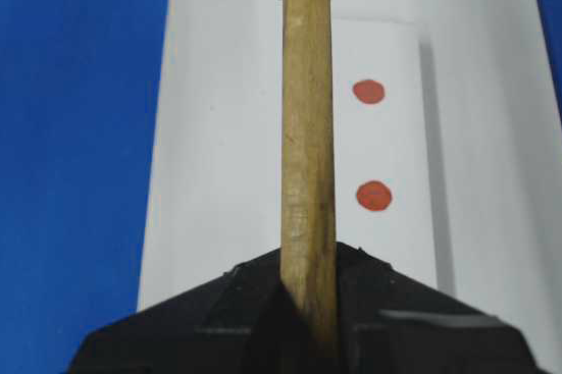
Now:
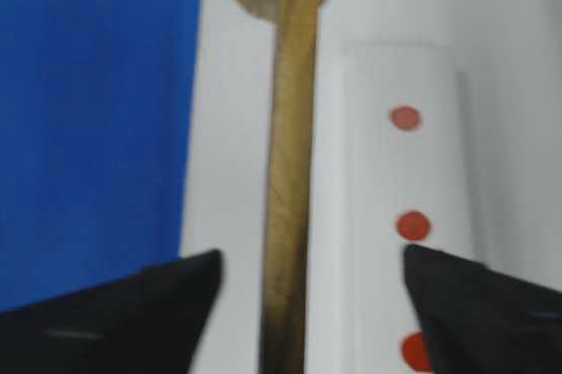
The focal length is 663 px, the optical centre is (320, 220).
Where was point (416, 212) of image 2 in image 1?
[376, 182]
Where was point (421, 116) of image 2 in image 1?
[385, 91]
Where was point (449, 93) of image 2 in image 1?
[413, 69]
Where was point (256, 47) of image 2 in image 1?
[228, 22]
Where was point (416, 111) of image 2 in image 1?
[381, 86]
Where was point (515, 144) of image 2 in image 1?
[477, 120]
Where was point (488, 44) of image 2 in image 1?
[455, 23]
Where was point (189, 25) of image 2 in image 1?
[163, 0]
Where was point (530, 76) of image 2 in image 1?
[495, 55]
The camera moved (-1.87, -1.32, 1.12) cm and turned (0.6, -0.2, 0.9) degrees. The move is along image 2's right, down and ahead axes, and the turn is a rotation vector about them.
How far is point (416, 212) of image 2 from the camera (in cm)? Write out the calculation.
In image 1: (376, 182)
Lens distortion: small
Without the rotation = (376, 182) rotated by (-0.6, 0.2, -0.9) degrees = (378, 188)
Shift in x = 378 - 416 = -38 px
Pixels from centre = 378 - 320 = 58 px
Depth = (focal length · move right - pixels from centre · move ahead) / shift = (663 · (-1.87) - 58 · 1.12) / (-38) = (-1239.81 - 64.96) / (-38) = -1304.77 / (-38) = 34.3 cm
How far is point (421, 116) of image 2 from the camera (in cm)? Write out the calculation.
In image 1: (385, 91)
Lens distortion: small
Without the rotation = (385, 91) rotated by (-0.6, 0.2, -0.9) degrees = (385, 97)
Shift in x = 385 - 421 = -36 px
Pixels from centre = 385 - 320 = 65 px
Depth = (focal length · move right - pixels from centre · move ahead) / shift = (663 · (-1.87) - 65 · 1.12) / (-36) = (-1239.81 - 72.8) / (-36) = -1312.61 / (-36) = 36.5 cm
